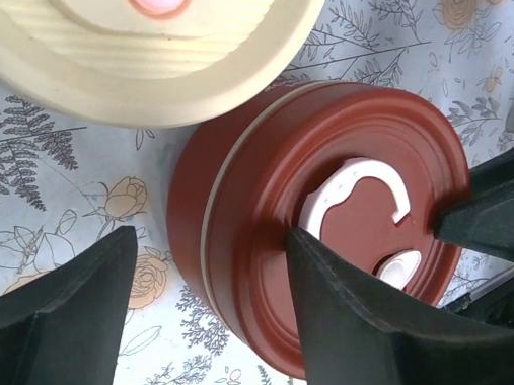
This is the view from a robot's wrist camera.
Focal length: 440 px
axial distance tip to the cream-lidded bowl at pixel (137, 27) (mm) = 10
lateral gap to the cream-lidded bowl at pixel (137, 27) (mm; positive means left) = +17
